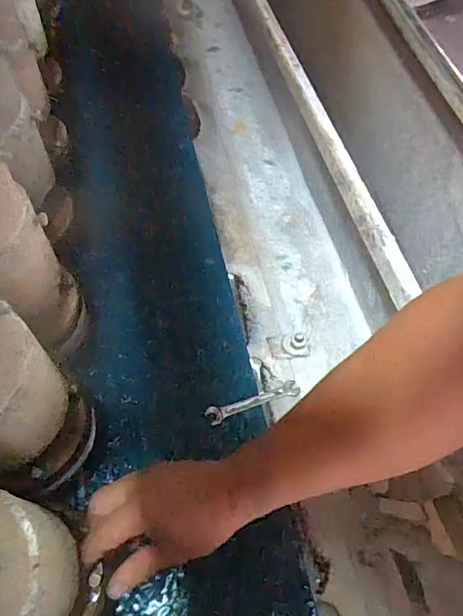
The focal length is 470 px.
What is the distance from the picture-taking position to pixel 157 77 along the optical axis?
0.866m

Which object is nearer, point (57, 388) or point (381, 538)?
point (57, 388)

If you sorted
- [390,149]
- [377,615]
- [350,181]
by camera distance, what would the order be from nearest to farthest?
1. [377,615]
2. [350,181]
3. [390,149]

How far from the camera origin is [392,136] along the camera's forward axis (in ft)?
2.256

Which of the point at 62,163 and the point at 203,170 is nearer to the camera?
the point at 62,163

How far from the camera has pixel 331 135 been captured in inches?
23.80

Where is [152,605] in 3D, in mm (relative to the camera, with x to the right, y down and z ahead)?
(-77, 290, 455)

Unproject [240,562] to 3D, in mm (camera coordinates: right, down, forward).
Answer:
(9, 262, 480)

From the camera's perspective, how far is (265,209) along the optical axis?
0.727 meters

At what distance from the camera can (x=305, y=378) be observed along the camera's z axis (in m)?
0.580

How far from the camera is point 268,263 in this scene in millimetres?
669

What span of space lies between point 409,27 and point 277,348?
429 millimetres

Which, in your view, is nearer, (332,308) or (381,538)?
(381,538)

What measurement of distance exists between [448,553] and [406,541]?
0.043m

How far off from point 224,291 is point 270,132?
1.105 feet

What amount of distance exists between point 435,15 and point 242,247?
239.5 cm

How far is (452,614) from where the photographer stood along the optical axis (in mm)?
466

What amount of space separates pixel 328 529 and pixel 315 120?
1.661 feet

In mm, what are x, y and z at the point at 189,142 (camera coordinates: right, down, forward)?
(-69, -273, 769)

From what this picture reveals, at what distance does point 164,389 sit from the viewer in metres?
0.561

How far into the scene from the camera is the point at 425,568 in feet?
1.593

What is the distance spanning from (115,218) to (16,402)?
1.297 ft

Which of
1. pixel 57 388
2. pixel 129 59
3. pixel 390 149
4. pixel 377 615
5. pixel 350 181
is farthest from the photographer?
pixel 129 59
